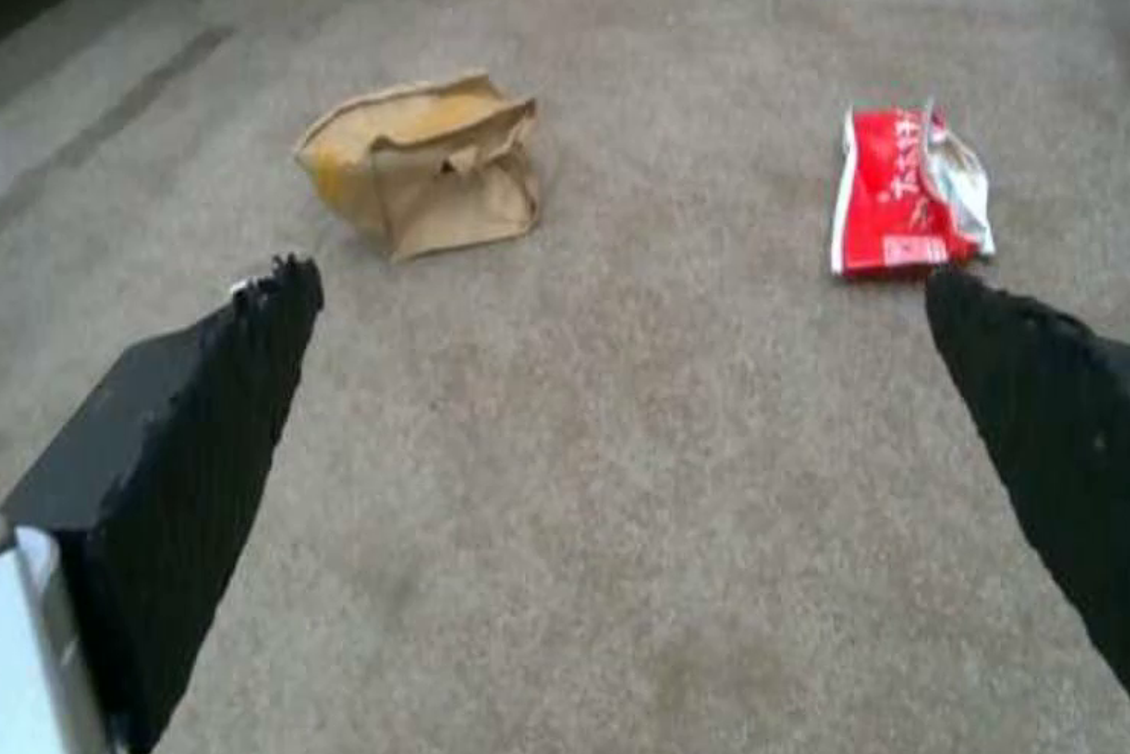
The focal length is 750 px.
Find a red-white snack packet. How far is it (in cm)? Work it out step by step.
Pixel: (905, 191)
Opposite edges: (837, 193), (989, 187)
Apparent size = sqrt((989 - 837)^2 + (193 - 187)^2) = 152 px
Real size: about 10.3 cm
Depth = focal length * real size / apparent size = 750 * 10.3 / 152 = 50.8 cm
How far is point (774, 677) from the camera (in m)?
0.343
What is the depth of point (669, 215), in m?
0.578
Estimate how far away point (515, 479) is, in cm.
43.4
